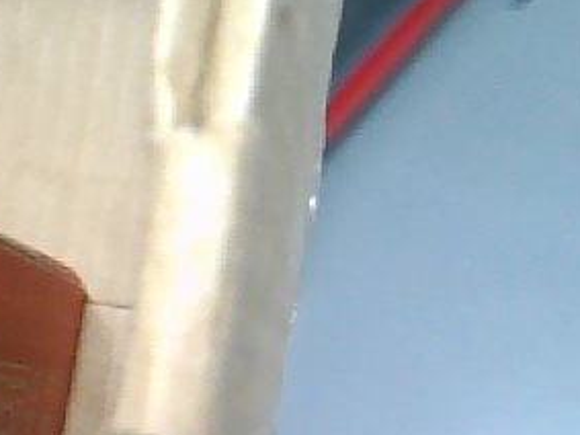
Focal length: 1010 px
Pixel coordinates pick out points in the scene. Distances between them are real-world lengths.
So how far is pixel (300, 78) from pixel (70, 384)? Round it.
5 inches

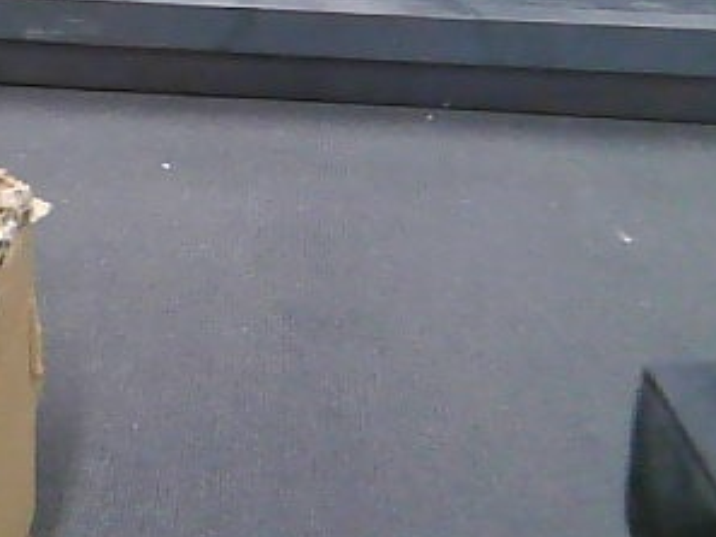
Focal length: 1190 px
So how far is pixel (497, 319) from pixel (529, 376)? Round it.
2 inches

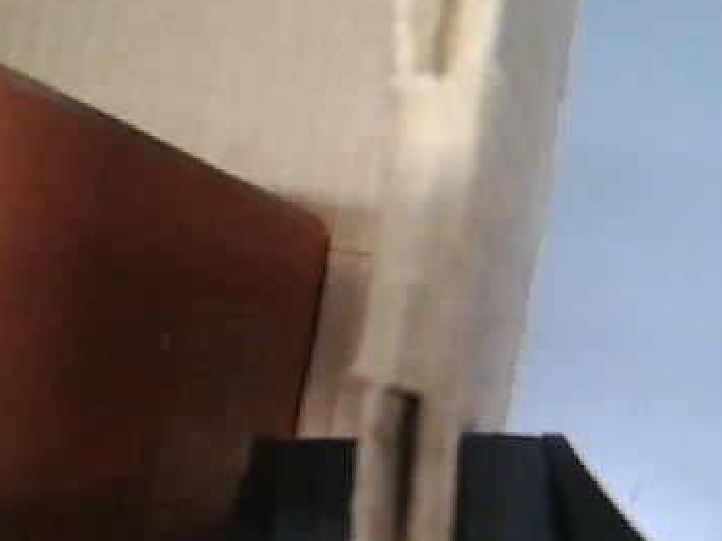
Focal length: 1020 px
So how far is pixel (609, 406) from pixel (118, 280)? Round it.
38 inches

